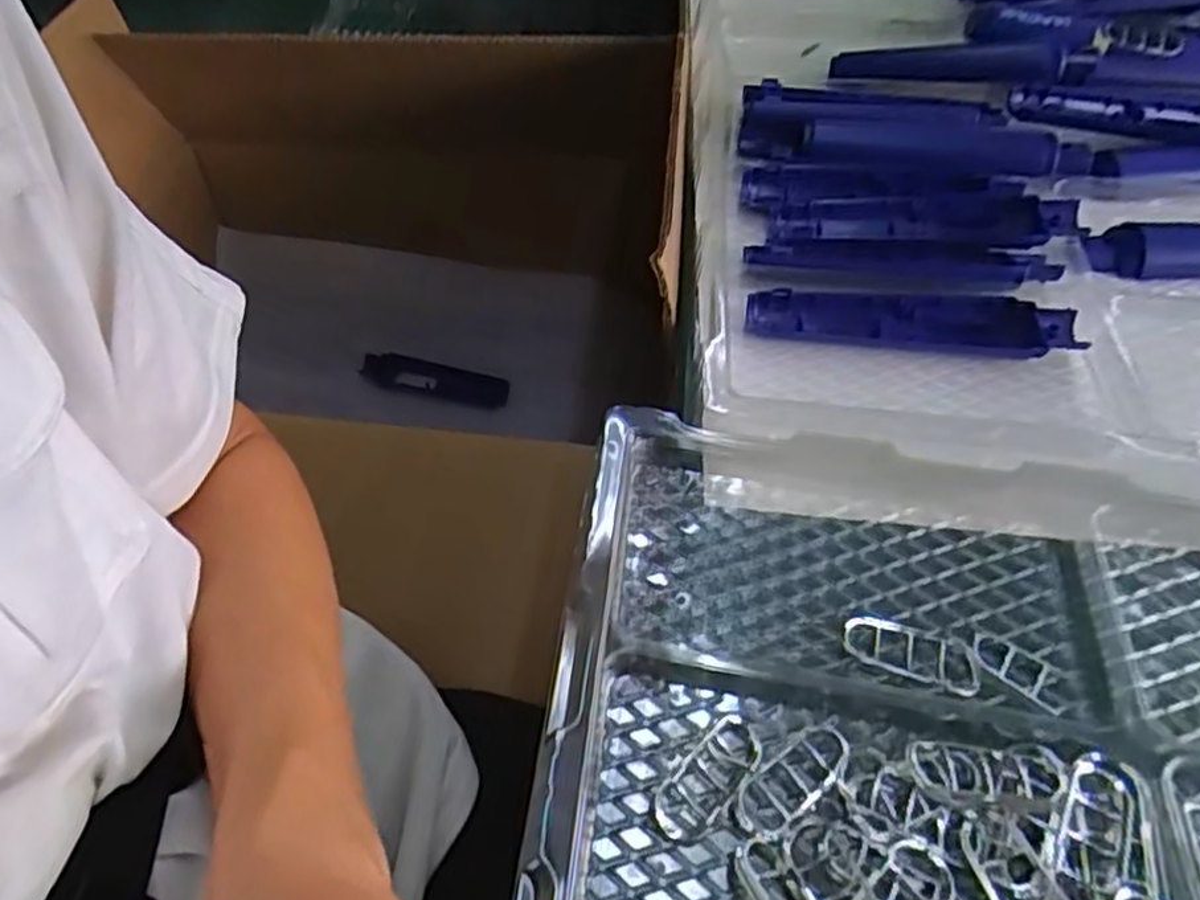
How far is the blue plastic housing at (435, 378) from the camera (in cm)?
89.3
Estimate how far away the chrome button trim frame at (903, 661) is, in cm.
33.5
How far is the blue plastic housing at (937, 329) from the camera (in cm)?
44.3
